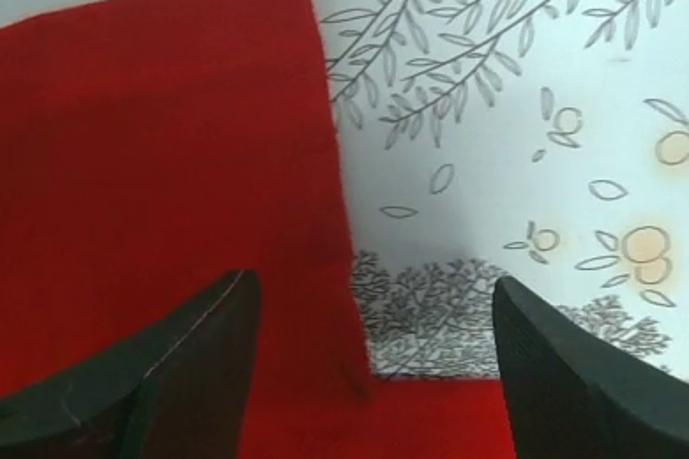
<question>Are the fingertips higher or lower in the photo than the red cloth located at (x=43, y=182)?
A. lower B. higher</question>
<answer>A. lower</answer>
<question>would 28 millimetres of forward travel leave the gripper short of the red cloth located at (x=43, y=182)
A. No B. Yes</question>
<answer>A. No</answer>
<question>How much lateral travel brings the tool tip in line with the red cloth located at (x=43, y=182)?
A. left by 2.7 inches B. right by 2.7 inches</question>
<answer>A. left by 2.7 inches</answer>
